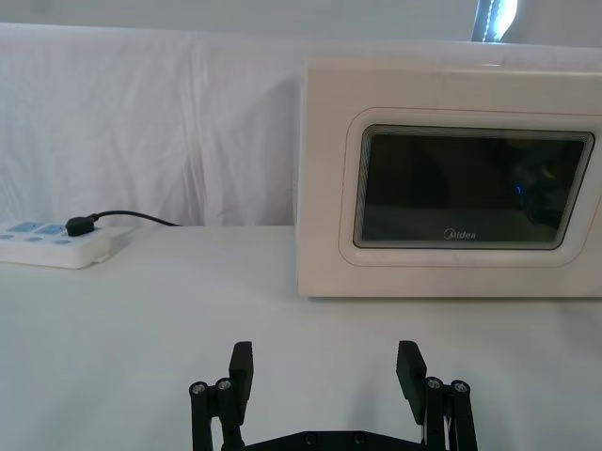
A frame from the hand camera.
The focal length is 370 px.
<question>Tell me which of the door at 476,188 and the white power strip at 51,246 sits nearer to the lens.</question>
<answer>the door</answer>
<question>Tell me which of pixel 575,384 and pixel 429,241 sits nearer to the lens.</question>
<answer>pixel 575,384</answer>
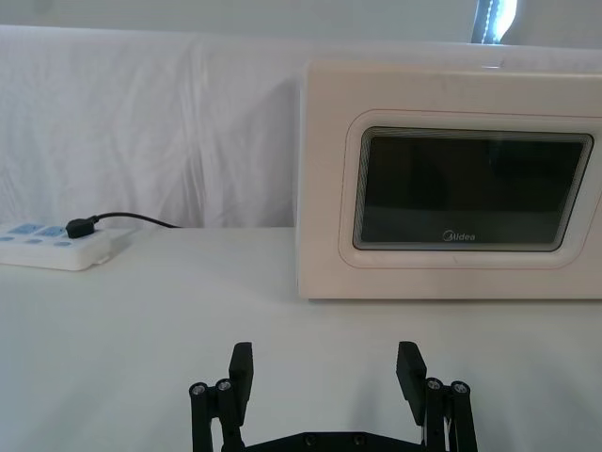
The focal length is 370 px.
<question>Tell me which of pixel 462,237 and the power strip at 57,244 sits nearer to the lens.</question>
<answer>pixel 462,237</answer>
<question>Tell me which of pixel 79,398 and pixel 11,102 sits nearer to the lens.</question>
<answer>pixel 79,398</answer>
